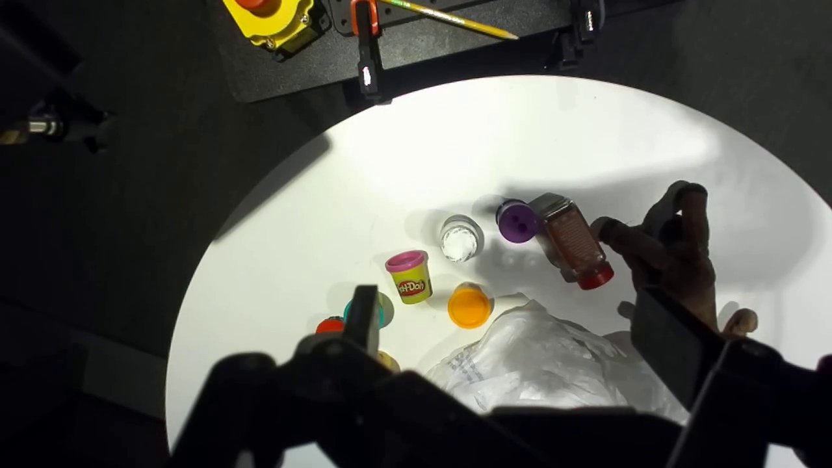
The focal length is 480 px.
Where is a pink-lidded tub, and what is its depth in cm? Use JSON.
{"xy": [413, 279], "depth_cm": 58.6}
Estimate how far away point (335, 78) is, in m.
0.64
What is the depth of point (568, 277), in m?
0.60
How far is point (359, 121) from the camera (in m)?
0.60
